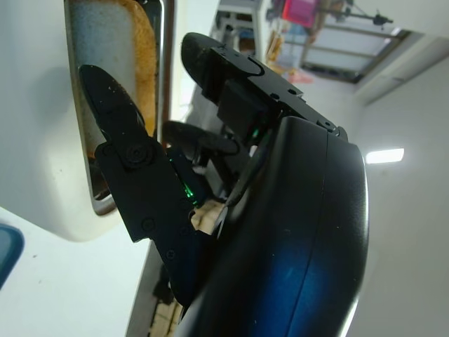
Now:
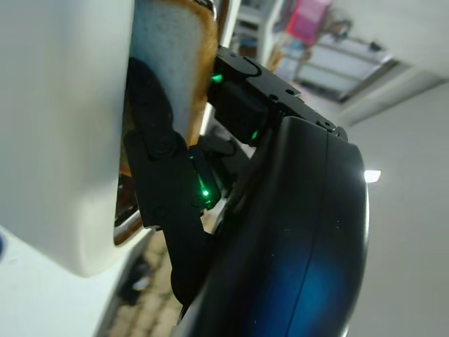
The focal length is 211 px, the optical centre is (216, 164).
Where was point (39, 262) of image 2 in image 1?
[57, 257]
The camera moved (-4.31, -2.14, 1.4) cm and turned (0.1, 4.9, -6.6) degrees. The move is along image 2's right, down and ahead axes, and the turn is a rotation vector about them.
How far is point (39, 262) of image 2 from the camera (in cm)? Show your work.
Match in image 1: (57, 257)
Lens distortion: small
Corrected for the turn = (57, 257) rotated by (-0.1, -4.9, 6.6) degrees = (16, 243)
Disparity in x = 16 - 39 = -23 px
Pixels from centre = 16 - 216 = -200 px
Depth = (focal length * move right - pixels from centre * move ahead) / disparity = (211 * (-4.31) - (-200) * 1.4) / (-23) = (-909.41 - (-280)) / (-23) = -629.41 / (-23) = 27.4 cm
